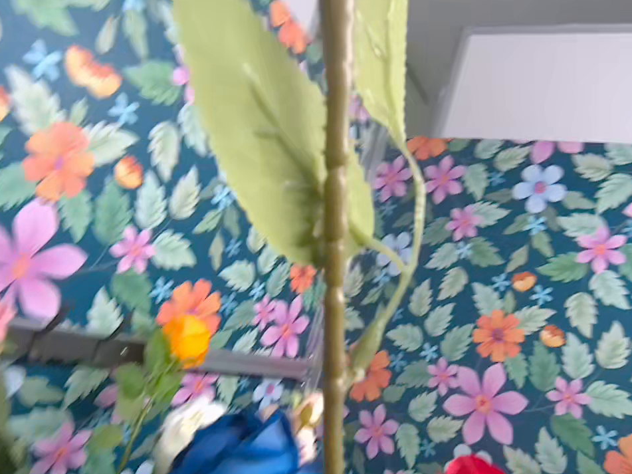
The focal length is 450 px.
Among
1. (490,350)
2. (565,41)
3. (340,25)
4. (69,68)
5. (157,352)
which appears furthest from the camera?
(565,41)

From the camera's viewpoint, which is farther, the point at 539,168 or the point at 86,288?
the point at 539,168

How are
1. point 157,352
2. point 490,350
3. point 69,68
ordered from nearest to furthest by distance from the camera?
point 69,68
point 157,352
point 490,350

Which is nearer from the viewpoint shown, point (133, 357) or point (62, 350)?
point (62, 350)

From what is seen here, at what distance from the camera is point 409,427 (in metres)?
0.832

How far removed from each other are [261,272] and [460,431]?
456 millimetres

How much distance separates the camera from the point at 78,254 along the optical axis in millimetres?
563

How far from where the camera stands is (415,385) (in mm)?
849

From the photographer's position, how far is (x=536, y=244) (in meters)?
0.796

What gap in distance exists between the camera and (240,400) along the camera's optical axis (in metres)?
0.830

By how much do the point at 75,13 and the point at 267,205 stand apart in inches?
21.37

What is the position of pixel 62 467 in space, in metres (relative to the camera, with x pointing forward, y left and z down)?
(0.588, 0.334, 0.287)

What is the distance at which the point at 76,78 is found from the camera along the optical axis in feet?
1.742

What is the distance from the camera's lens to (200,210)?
691 mm

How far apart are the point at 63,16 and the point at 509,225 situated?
0.742m

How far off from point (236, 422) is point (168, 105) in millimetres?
525

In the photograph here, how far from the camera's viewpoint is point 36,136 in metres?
0.509

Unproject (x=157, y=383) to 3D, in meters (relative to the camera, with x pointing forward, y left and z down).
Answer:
(0.557, 0.197, 0.173)

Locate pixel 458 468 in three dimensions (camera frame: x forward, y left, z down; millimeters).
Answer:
(315, -106, 162)

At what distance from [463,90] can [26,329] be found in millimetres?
940

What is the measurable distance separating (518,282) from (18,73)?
0.779m

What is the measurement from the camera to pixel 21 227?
0.511 metres
